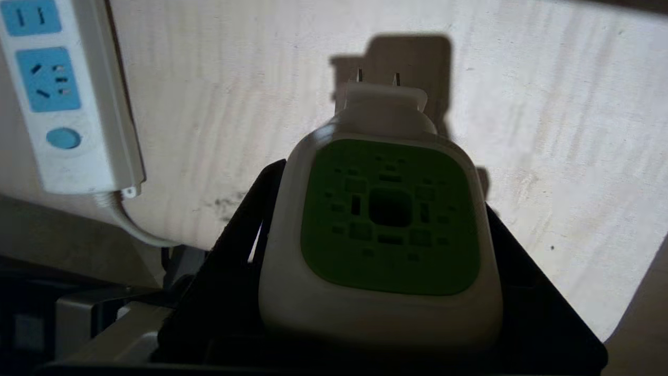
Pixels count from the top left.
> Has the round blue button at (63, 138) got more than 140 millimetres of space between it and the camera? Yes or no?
Yes.
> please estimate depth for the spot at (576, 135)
193 millimetres.
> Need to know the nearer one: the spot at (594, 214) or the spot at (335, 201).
The spot at (335, 201).
